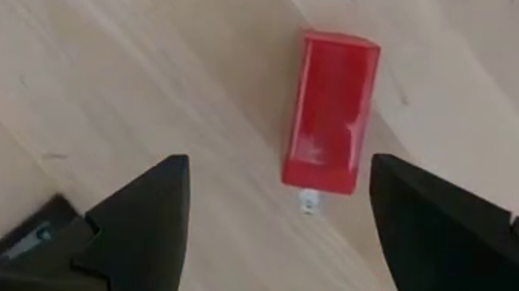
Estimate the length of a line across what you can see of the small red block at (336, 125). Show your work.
Physical span ≈ 2.5 cm
Edges: (294, 118), (363, 130)
Span in pixels = sqrt((363 - 294)^2 + (130 - 118)^2) = 70 px
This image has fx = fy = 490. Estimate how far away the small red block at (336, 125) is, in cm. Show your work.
Depth = focal length * physical span / span in pixels = 490 * 2.5 / 70 = 17.5 cm
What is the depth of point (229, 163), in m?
0.230
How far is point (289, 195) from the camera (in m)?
0.231
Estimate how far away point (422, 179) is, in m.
0.090
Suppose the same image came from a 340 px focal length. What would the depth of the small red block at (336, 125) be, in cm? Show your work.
Depth = focal length * physical span / span in pixels = 340 * 2.5 / 70 = 12.1 cm
